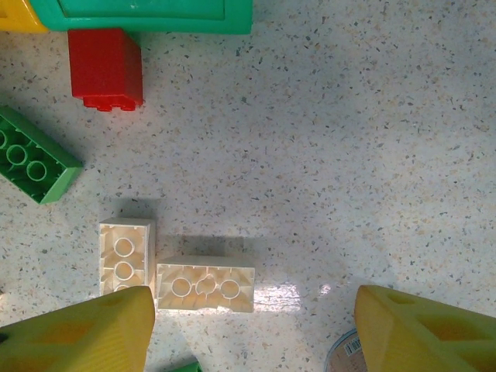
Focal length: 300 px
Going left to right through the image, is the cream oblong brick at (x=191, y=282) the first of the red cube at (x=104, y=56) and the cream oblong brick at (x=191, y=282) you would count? No.
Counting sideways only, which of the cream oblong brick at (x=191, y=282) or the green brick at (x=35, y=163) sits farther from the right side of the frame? The green brick.
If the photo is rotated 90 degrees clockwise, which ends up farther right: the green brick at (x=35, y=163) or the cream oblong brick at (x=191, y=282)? The green brick.
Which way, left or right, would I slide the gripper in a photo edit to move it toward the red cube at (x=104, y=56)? Left.
